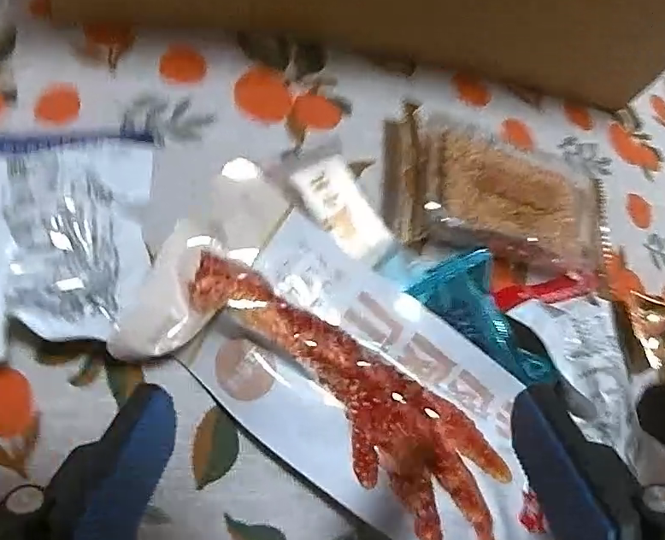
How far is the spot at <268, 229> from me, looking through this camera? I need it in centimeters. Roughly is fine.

17 cm

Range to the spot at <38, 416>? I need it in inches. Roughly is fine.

5 in

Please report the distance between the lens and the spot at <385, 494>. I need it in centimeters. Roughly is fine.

15 cm

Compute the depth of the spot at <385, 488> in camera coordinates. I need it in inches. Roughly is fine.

6 in

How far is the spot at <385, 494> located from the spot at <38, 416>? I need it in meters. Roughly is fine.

0.11 m

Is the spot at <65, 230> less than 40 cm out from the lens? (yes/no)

yes

